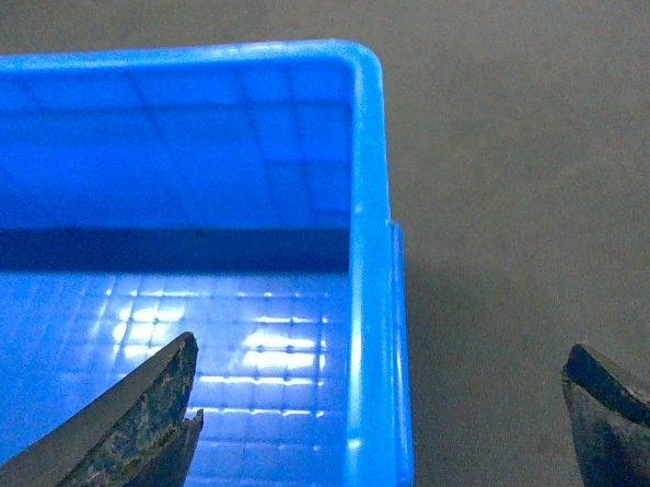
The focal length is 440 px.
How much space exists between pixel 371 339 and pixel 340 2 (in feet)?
2.304

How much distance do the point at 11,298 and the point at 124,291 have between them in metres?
0.099

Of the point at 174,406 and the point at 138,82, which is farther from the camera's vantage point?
the point at 138,82

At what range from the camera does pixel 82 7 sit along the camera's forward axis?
0.770 m

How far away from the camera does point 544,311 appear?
0.336m

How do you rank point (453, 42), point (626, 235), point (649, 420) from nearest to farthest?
point (649, 420), point (626, 235), point (453, 42)

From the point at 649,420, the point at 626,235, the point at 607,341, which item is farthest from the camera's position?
the point at 626,235

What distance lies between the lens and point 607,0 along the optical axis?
667mm

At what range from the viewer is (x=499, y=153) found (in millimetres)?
458

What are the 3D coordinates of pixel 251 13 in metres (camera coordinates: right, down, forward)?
(-0.117, -0.367, 0.696)

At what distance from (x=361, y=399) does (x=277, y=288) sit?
21.8cm

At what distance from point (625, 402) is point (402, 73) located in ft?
1.817

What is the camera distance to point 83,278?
0.380 metres

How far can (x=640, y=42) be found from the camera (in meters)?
0.584

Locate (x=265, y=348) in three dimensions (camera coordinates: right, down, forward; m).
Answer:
(-0.044, 0.079, 0.328)

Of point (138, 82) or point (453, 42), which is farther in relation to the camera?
point (453, 42)

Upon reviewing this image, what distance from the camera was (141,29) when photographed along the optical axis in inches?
27.36

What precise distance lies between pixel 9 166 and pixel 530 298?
1.388 feet

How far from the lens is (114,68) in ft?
0.850

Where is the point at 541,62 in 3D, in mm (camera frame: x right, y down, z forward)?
(286, -239, 569)

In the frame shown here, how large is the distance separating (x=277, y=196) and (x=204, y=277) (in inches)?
3.66

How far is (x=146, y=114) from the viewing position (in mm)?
282

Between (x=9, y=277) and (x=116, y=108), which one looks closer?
(x=116, y=108)
